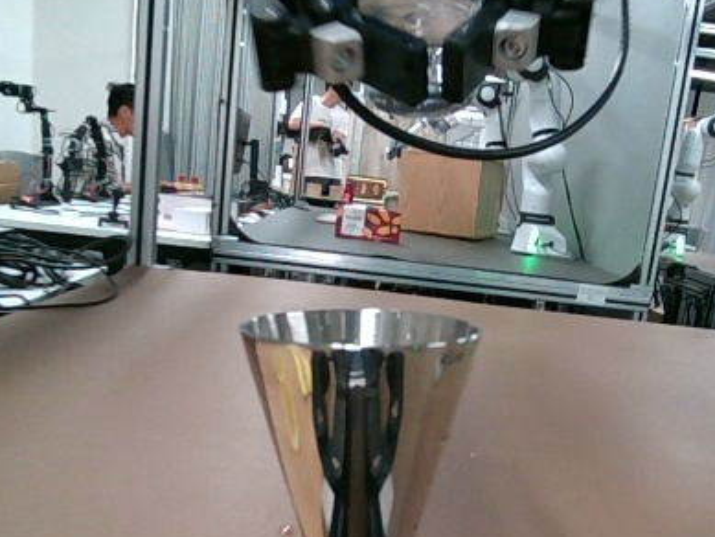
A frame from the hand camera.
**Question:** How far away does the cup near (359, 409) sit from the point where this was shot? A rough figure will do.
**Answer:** 12cm

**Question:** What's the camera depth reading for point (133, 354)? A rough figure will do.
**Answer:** 74cm

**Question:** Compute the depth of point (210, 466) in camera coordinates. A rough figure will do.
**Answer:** 48cm

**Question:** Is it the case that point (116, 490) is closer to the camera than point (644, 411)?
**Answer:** yes

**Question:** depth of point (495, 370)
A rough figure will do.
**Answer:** 82cm

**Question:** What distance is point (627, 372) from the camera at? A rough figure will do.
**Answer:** 88cm

